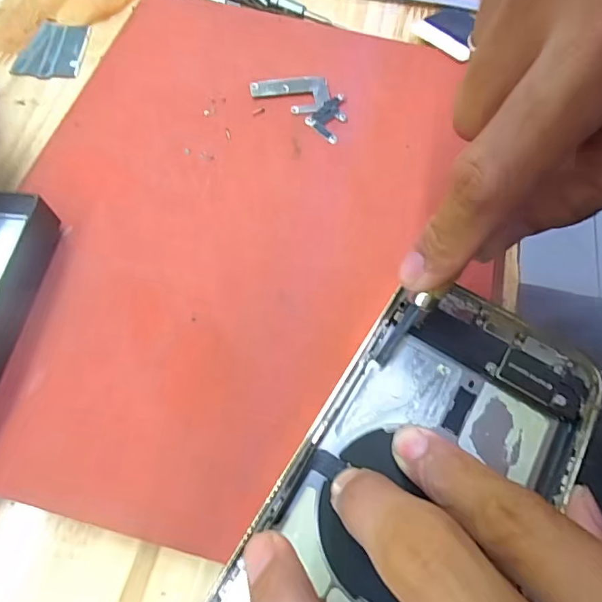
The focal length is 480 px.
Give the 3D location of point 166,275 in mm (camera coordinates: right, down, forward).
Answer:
(-52, -10, 186)

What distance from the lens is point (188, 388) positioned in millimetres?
166

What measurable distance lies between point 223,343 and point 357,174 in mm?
95

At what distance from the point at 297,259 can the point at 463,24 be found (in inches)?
7.04

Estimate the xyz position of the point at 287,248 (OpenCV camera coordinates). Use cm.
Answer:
(-0.5, -2.1, 19.3)

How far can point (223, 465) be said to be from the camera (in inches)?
6.07

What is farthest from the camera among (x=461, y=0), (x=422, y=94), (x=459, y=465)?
(x=461, y=0)

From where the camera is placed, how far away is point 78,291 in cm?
18.1

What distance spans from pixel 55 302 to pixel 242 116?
0.116 meters

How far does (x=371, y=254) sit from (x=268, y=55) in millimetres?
121

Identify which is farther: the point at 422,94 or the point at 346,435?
the point at 422,94

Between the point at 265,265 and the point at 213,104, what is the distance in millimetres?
89

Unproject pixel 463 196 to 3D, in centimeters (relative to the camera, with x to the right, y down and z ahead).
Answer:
(4.2, -2.8, 12.7)

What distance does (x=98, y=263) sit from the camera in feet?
0.611

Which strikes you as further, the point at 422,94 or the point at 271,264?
the point at 422,94

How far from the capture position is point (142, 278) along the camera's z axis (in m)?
0.185

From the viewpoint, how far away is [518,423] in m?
0.166

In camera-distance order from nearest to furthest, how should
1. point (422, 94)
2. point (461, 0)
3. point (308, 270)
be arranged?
1. point (308, 270)
2. point (422, 94)
3. point (461, 0)

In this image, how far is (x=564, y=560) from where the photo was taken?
104 mm

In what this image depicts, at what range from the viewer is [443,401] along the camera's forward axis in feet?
0.553

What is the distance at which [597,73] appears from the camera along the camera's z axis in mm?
100

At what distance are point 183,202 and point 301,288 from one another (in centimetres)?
6.3

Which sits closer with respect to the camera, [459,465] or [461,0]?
[459,465]
